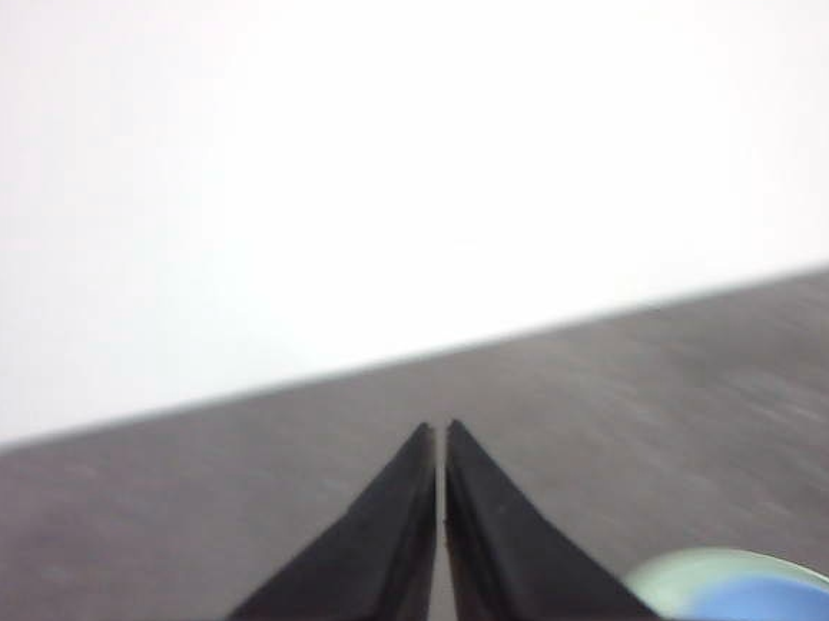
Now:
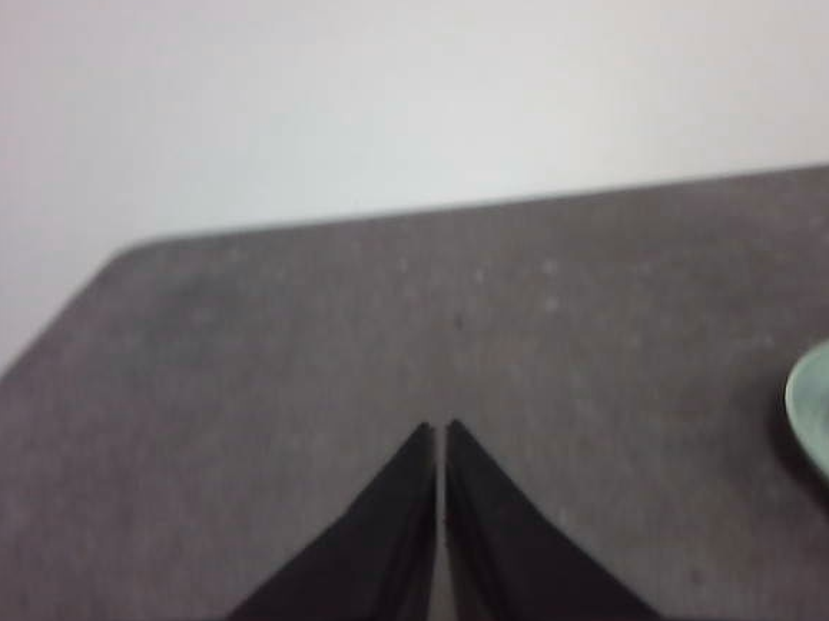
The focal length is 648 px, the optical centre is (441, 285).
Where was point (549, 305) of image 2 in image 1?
hidden
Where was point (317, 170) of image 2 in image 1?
[165, 367]
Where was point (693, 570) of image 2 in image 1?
out of view
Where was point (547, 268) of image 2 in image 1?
hidden
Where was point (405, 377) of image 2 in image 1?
out of view
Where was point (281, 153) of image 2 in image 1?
[125, 356]
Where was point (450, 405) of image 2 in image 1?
out of view
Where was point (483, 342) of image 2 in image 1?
hidden
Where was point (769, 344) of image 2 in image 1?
hidden
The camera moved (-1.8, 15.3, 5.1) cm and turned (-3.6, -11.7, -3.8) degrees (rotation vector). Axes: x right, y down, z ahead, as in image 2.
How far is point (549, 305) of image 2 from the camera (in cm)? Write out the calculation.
Same point in image 1: hidden, so can't triangulate
Estimated depth ≈ 51.2 cm
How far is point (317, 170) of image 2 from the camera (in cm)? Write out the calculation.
Same point in image 1: (165, 367)
Lens distortion: small
With the camera's turn undone = (165, 367) rotated by (3.6, 11.7, 3.8) degrees = (308, 309)
Disparity in y = 309 - 170 = 139 px
Pixels from centre = 309 - 285 = 24 px
Depth = (focal length * move down - pixels from centre * move ahead) / disparity = (648 * 15.3 - 24 * 5.1) / 139 = (9914.4 - 122.4) / 139 = 9792 / 139 = 70.4 cm
